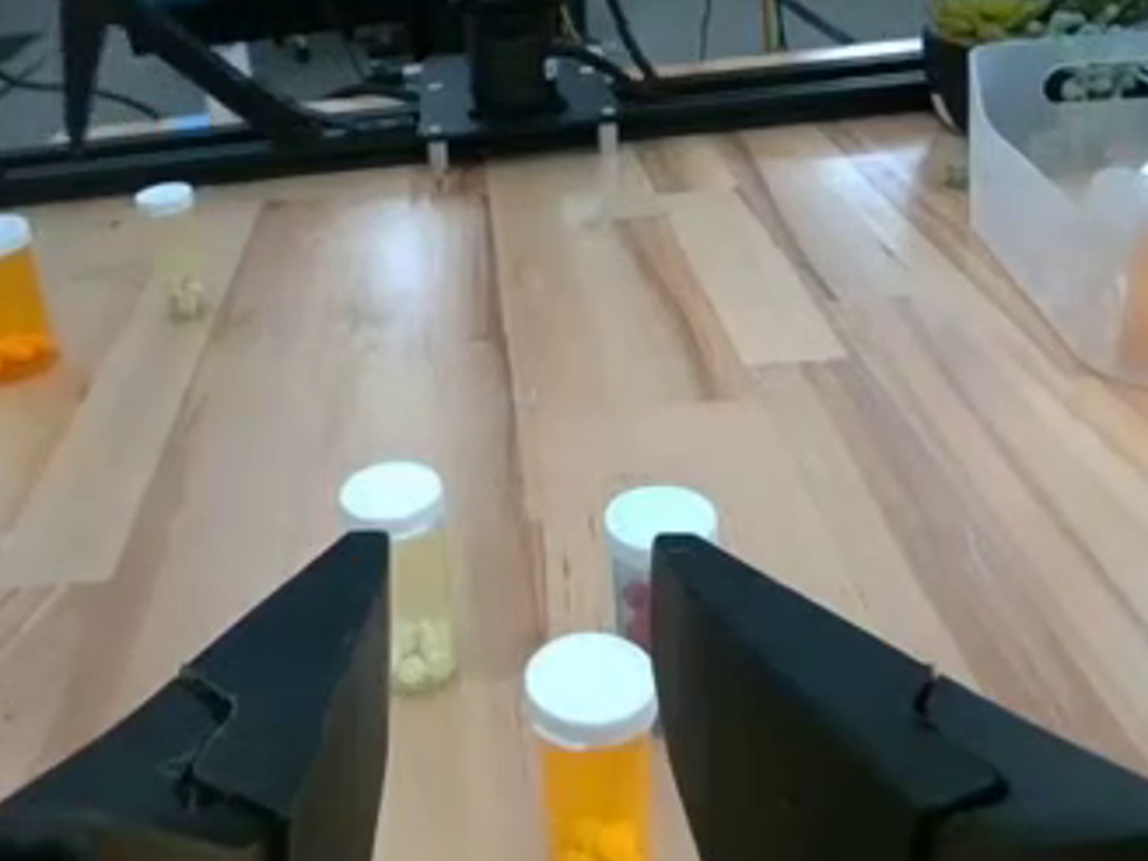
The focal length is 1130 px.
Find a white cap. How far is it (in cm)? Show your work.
Position in the image: (593, 701)
Edge pixels: (591, 635), (591, 747)
Span in the image = 747 − 635 = 112 px
Real span ≈ 2.3 cm
Depth = focal length × real span / span in the image = 1130 × 2.3 / 112 = 23.2 cm
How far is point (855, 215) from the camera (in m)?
0.57
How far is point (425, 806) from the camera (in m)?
0.27
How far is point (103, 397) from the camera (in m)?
0.48
